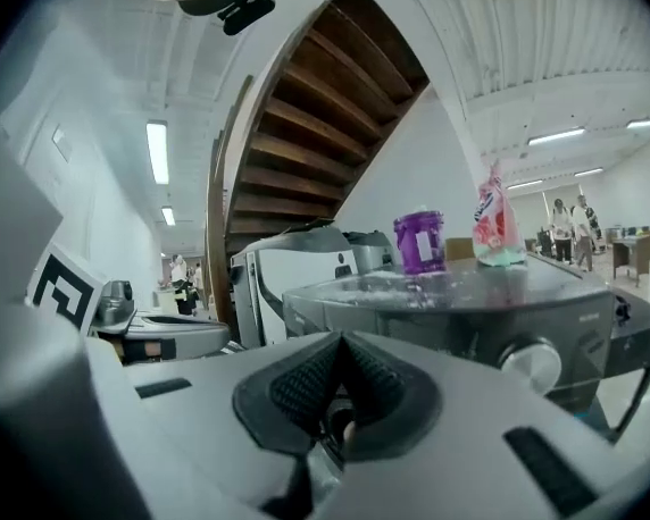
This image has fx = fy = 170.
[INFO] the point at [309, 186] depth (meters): 1.6
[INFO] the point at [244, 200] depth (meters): 1.4
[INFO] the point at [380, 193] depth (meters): 1.6
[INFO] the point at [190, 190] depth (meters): 2.7
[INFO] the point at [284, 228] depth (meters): 1.9
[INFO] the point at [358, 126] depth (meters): 1.3
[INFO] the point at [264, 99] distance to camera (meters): 0.8
